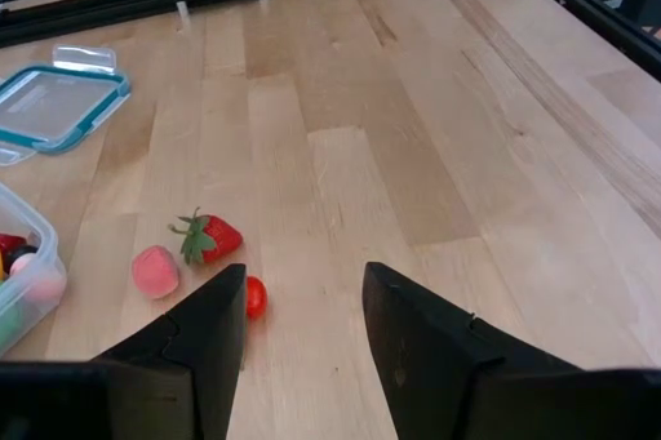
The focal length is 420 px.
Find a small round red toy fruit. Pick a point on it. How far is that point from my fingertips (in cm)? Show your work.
Where the fingertips would meet: at (308, 285), depth ≈ 11.0 cm
Small round red toy fruit: at (261, 305), depth ≈ 24.2 cm
Forward = object depth - fingertip depth = 24.2 - 11.0 = 13.2 cm
Right of the fingertips ≈ -1.5 cm
Down from the fingertips ≈ 3.5 cm
Straight-line distance = √(forward² + right² + down²) = √(13.2² + (-1.5)² + 3.5²) = 13.7 cm
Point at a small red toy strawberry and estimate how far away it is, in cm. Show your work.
Location: (212, 240)
Edges: (180, 246), (227, 224)
Size in pixels = √((227 - 180)² + (246 - 224)²) = 52 px
Actual size ≈ 3.4 cm
Depth = focal length · actual size / size in pixels = 420 · 3.4 / 52 = 27.5 cm
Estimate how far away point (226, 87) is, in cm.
42.1
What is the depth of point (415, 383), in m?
0.076
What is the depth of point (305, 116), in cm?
36.9
